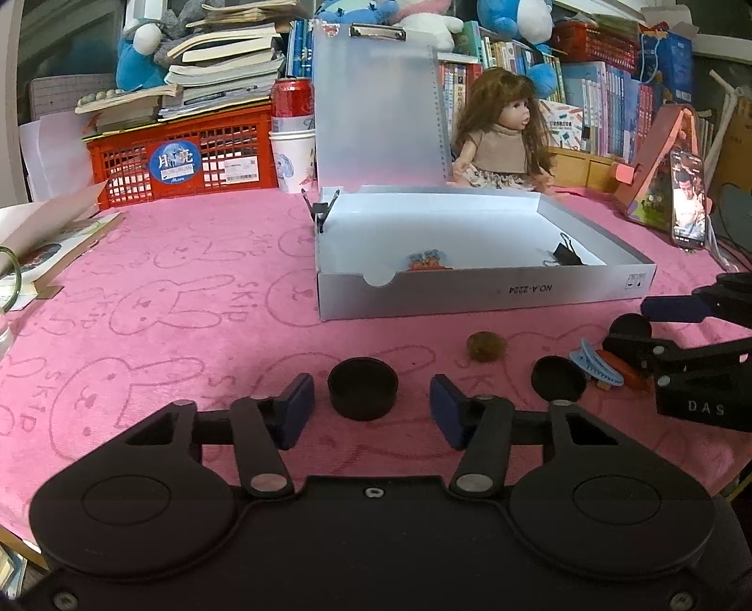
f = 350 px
If the camera's view of one object were obstructed by the other after lining them up, which would be getting obstructed, the cup or the blue hair clip @ column 597, row 362?
(A) the cup (B) the blue hair clip
(A) the cup

So that the arms' paths don't cross, which object should the right-hand arm in the image handle, the black round cap @ column 363, row 388 or the doll?
(A) the doll (B) the black round cap
(A) the doll

An instruction says 'move ___ from the cup to reach the black binder clip @ column 567, row 254' in the camera's view. Which word would make it wrong, left or right?
(A) right (B) left
(B) left

If this image were displayed normally, would the black binder clip @ column 567, row 254 show up on the right or left half?
(A) right (B) left
(A) right

If the lens is focused on the doll, should I tell the photographer to turn the focus farther or nearer to sharpen the black round cap @ column 363, row 388?
(A) nearer (B) farther
(A) nearer

Suppose the small colourful clip @ column 426, row 259 is rotated so it points at the cup. Does it then point right or left in the camera's view?
(A) right (B) left
(B) left

